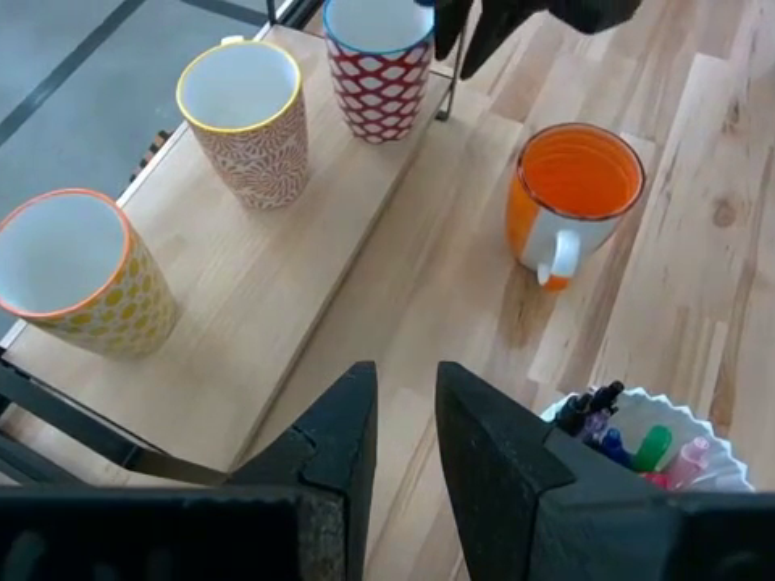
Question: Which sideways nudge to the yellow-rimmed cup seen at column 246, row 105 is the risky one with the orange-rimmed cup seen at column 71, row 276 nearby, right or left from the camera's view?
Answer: Left

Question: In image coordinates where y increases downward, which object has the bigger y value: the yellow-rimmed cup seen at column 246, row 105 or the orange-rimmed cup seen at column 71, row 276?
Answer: The orange-rimmed cup

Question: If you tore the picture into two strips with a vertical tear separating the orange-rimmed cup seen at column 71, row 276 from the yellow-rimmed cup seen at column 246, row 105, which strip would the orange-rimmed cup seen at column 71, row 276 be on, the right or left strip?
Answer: Left

